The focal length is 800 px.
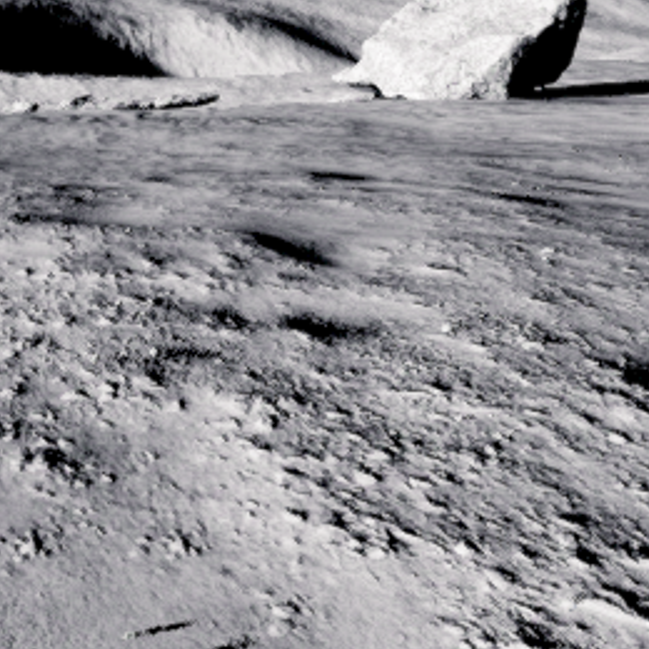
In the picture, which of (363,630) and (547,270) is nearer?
(363,630)

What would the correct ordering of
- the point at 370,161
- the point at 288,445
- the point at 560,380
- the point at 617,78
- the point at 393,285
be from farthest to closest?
the point at 617,78 → the point at 370,161 → the point at 393,285 → the point at 560,380 → the point at 288,445

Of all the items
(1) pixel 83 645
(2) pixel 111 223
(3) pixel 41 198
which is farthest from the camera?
(3) pixel 41 198

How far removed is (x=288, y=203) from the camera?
21.3 ft

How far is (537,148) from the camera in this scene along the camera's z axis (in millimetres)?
12096

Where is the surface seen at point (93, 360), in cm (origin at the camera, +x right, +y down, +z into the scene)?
(-92, 14, 305)

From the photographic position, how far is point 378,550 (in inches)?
81.9

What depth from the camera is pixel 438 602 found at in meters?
1.92

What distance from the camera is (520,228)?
18.1ft

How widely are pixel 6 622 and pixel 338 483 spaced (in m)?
1.01

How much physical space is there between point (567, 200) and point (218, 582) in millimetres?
5918

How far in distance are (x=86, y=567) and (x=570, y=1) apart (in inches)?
1125

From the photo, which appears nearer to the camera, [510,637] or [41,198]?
[510,637]

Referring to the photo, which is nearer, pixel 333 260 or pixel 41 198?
pixel 333 260

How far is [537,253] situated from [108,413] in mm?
2906

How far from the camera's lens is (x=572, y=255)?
4.77 m

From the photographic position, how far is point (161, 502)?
2187 mm

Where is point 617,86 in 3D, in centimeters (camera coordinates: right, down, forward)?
(1197, -1023, 3684)

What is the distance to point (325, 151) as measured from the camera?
456 inches

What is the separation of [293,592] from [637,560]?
848 mm

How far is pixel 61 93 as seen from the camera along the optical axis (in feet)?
184

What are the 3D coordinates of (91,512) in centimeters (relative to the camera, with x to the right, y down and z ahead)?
(-63, 51, 209)

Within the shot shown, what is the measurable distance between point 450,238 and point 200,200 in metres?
2.39
